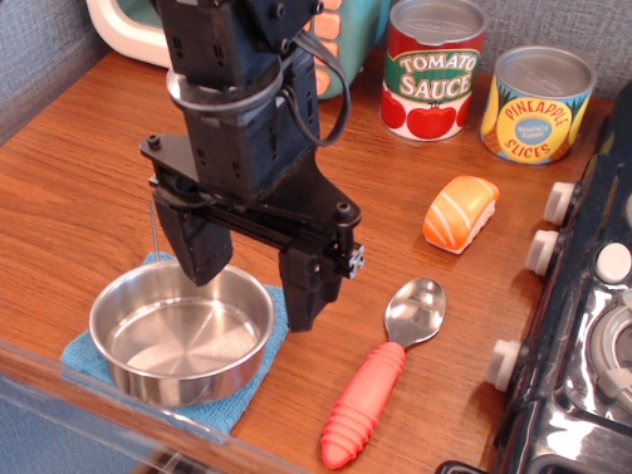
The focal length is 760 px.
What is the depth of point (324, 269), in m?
0.290
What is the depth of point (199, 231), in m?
0.330
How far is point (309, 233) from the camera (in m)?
0.281
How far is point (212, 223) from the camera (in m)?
0.336
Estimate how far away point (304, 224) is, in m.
0.285
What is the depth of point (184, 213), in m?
0.316
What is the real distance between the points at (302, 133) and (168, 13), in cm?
7.2
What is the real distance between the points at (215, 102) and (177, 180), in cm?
7.1
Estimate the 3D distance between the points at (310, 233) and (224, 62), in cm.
7.1
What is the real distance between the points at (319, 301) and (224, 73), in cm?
11.0
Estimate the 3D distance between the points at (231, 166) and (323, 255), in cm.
4.8
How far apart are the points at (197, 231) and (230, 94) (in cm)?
9.0
